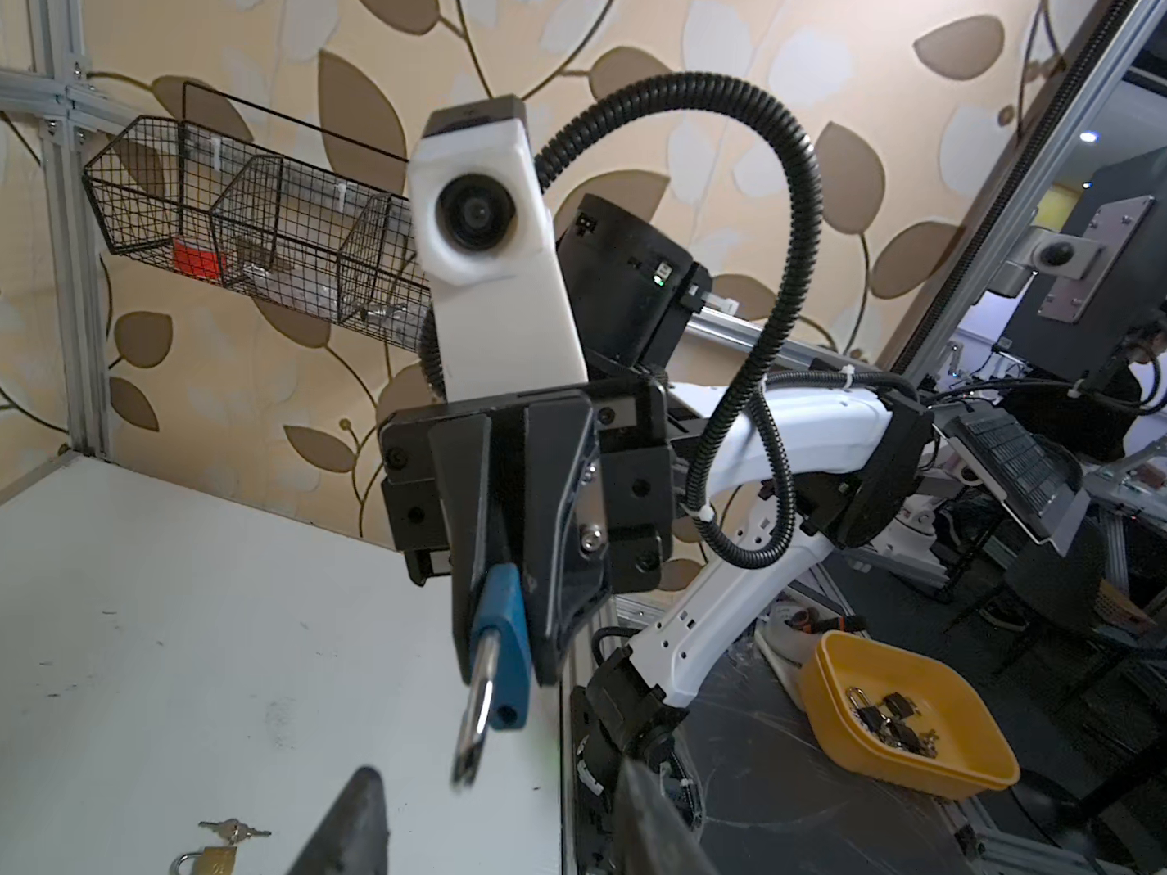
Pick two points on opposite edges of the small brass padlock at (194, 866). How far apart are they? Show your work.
Real span ~ 4.6 cm
Edges: (170, 866), (233, 866)
Span in pixels = 233 - 170 = 63 px
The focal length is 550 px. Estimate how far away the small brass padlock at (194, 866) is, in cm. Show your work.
Depth = focal length * real span / span in pixels = 550 * 4.6 / 63 = 40.2 cm
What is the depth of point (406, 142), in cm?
62.1
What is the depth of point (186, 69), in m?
0.606
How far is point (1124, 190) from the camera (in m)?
0.578
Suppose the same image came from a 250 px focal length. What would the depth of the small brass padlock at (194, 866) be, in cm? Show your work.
Depth = focal length * real span / span in pixels = 250 * 4.6 / 63 = 18.3 cm
